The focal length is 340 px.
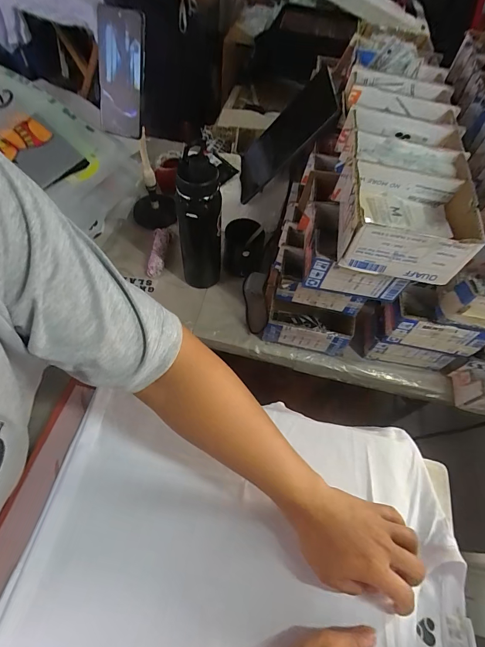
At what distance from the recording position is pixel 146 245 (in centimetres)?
80.6

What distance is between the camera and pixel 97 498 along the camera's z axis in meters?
0.397

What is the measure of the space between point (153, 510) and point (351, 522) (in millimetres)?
224

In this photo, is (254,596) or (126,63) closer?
(254,596)

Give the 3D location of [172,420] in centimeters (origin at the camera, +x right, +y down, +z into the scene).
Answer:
(-7.1, 9.8, 33.8)

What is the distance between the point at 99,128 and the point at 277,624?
919mm

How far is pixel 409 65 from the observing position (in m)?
0.653

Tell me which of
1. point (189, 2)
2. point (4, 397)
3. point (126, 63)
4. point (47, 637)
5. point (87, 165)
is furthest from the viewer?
point (189, 2)

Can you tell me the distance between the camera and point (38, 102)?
0.692 m

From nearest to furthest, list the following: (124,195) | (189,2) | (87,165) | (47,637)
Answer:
(47,637), (87,165), (124,195), (189,2)

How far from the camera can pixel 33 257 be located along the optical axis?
8.66 inches

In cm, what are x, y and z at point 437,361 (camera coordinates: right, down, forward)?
(36.6, 7.1, 64.6)

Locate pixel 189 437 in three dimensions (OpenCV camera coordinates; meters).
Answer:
(-0.054, 0.117, 0.343)

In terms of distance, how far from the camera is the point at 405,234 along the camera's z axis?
16.12 inches

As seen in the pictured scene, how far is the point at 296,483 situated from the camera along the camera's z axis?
346 mm

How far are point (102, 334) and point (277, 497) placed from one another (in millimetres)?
240

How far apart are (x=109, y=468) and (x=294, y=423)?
24.7cm

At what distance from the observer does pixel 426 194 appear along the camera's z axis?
501 millimetres

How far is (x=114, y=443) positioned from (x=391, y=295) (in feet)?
1.507

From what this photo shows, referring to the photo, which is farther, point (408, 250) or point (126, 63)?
point (126, 63)

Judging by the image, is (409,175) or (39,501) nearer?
(39,501)

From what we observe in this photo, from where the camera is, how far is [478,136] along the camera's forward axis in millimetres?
613

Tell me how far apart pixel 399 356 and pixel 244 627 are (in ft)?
1.643
